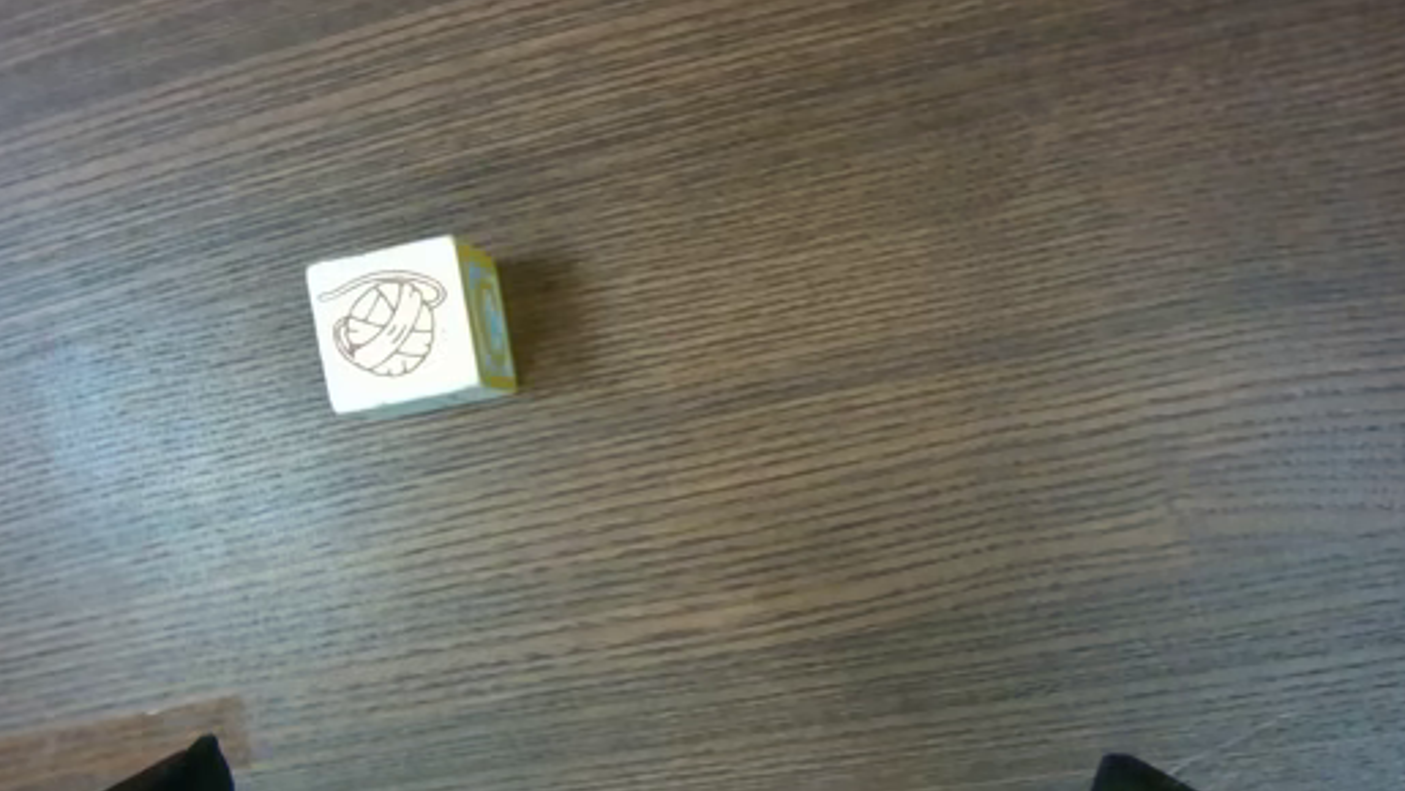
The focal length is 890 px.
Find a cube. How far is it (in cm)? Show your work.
Pixel: (407, 298)
Edges: (395, 245), (426, 409)
Size in pixels = √((426 - 395)² + (409 - 245)²) = 167 px
Real size ≈ 3.1 cm
Depth = focal length · real size / size in pixels = 890 · 3.1 / 167 = 16.5 cm
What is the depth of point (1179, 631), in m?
0.185
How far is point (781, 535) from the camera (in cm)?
19.3
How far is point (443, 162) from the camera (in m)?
0.197
